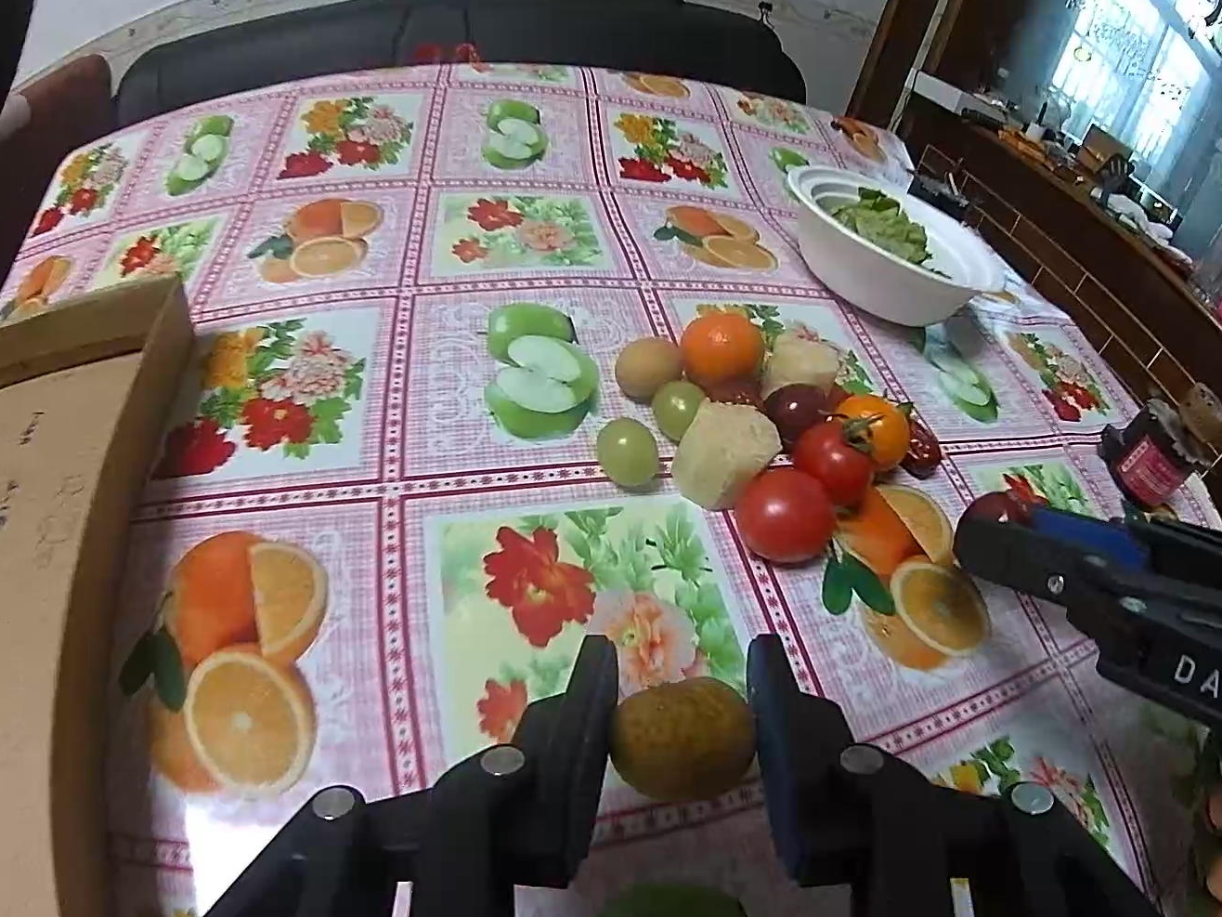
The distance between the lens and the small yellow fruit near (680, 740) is 99mm.
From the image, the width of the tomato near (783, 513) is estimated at 34mm.
